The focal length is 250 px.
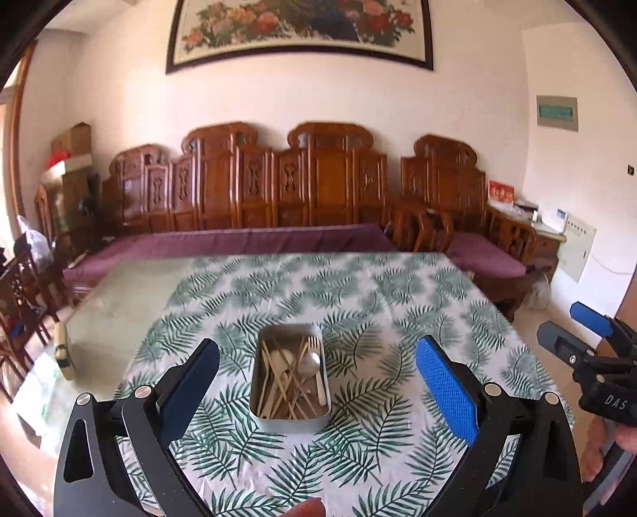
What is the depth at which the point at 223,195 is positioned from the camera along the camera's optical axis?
1389mm

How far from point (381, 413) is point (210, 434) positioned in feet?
0.933

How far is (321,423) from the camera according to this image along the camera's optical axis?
0.310 metres

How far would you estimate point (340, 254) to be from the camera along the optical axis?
874mm

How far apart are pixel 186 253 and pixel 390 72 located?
165.1 centimetres

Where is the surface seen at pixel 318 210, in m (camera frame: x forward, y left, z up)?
(1.445, -0.004, 0.362)

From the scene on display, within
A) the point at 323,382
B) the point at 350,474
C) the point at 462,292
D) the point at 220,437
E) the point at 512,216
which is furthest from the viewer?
the point at 512,216

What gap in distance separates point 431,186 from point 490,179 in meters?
0.582

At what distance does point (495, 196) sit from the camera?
1.436m

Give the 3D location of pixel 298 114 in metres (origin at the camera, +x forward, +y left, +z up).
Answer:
(1.278, 0.121, 0.956)

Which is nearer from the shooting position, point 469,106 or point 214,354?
point 214,354

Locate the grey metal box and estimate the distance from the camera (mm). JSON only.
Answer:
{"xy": [290, 374], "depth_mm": 415}

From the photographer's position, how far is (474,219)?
1479 mm

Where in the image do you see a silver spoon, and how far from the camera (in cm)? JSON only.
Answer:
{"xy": [309, 364], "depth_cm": 43.1}

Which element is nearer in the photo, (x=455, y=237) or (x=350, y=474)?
(x=350, y=474)

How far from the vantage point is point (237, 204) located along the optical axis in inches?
55.40

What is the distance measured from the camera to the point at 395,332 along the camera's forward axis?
53.1 cm

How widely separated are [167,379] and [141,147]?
73.97 inches

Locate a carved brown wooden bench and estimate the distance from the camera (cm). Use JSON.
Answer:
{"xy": [294, 186], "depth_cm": 140.0}

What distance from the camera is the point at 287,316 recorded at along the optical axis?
578mm

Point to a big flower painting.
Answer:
(302, 24)
